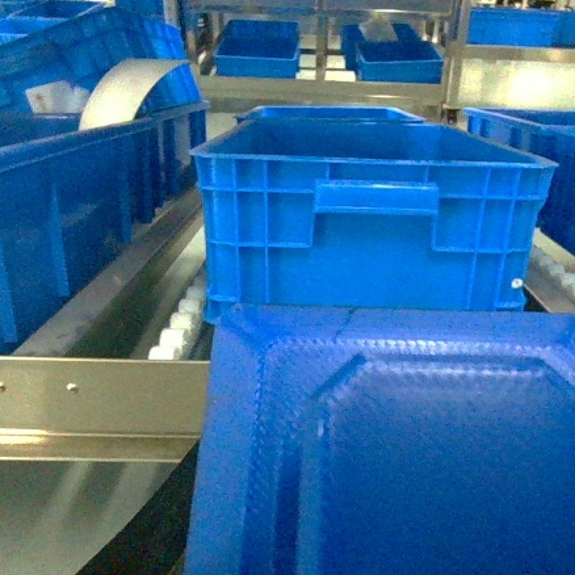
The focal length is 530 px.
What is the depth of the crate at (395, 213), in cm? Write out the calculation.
Actual size: about 29.3 cm
Edges: (205, 221), (538, 208)
Size in pixels = sqrt((538 - 205)^2 + (221 - 208)^2) = 333 px
Distance = focal length * actual size / size in pixels = 530 * 29.3 / 333 = 46.6 cm
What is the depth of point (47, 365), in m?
0.409
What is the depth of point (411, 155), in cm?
84.9
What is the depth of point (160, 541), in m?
0.072
